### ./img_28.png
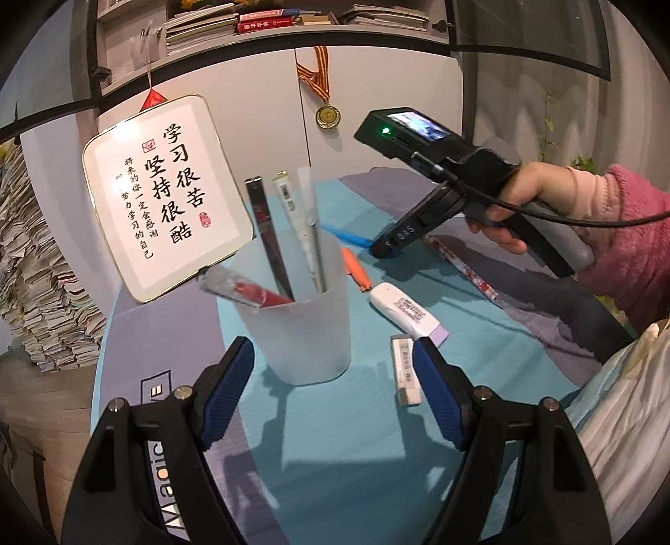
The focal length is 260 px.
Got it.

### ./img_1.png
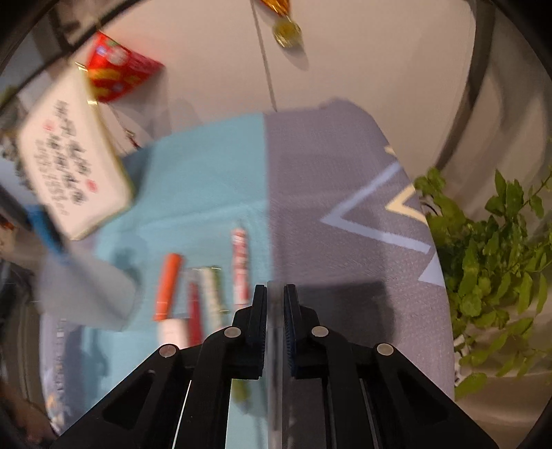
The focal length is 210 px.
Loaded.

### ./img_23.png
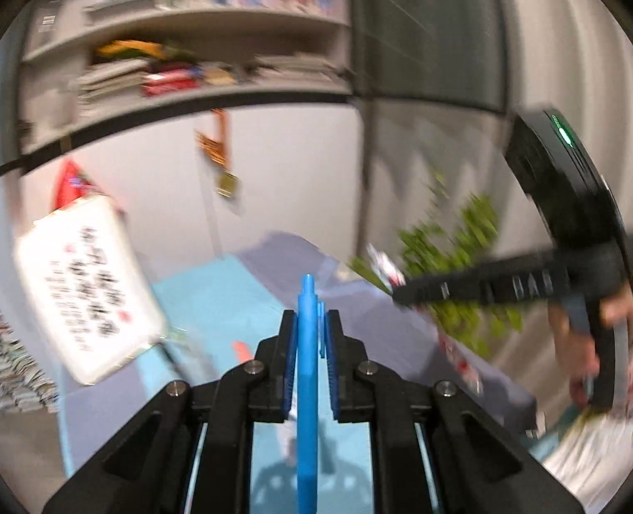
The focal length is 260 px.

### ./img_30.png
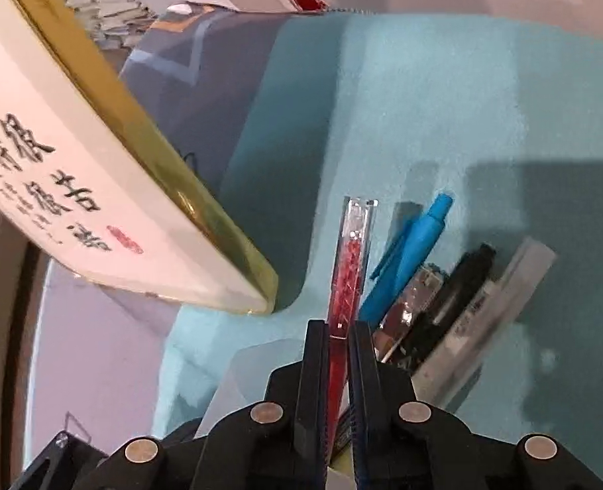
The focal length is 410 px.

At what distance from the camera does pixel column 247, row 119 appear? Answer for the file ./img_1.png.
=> 29.3 cm
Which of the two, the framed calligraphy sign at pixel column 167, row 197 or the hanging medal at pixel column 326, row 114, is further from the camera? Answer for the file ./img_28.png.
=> the hanging medal
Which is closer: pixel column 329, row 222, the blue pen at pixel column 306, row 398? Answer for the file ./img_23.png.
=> the blue pen at pixel column 306, row 398
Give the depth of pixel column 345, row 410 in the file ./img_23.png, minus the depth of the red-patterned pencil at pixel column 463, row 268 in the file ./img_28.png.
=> -19.4 cm
